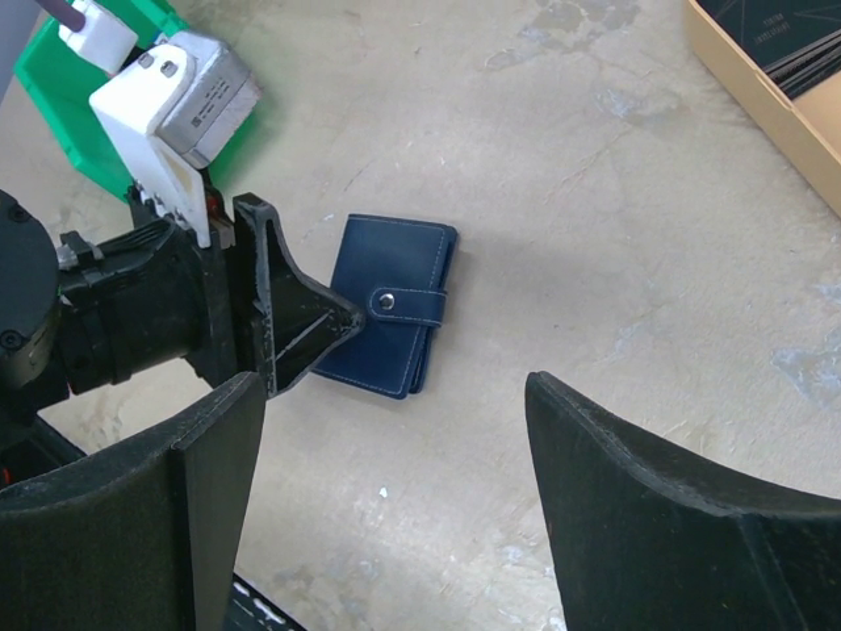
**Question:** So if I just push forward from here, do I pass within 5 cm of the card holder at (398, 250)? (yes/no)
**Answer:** No

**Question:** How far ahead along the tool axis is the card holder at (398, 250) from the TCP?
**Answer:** About 16.5 cm

